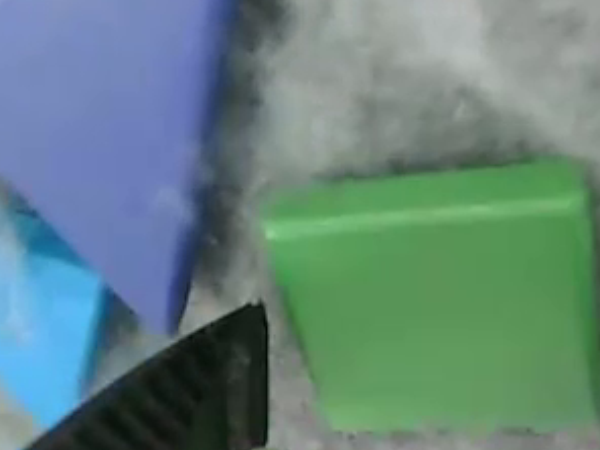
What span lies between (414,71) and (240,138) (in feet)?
0.07

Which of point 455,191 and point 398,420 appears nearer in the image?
point 455,191

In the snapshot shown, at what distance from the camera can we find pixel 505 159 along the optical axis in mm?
99

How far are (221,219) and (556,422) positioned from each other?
47 millimetres

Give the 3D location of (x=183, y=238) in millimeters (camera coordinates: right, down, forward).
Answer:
(-13, 1, 103)

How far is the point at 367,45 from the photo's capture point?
0.307 feet

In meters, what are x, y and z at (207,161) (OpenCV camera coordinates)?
(-0.010, -0.007, 0.099)

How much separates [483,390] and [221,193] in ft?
0.13

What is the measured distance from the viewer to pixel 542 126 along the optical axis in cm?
9.6

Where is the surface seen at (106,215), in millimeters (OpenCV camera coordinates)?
(-22, -1, 103)

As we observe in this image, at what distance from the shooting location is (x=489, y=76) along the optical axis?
0.306 ft

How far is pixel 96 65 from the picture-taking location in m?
0.09

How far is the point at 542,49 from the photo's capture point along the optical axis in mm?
90

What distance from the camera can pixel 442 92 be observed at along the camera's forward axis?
0.313 feet

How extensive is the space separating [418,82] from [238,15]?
0.02 meters

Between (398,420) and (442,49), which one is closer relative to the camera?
(442,49)

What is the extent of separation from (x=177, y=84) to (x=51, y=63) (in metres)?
0.01

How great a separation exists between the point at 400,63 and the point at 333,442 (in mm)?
62

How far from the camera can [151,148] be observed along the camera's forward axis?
0.10 metres

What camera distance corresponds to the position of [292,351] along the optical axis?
0.12 m
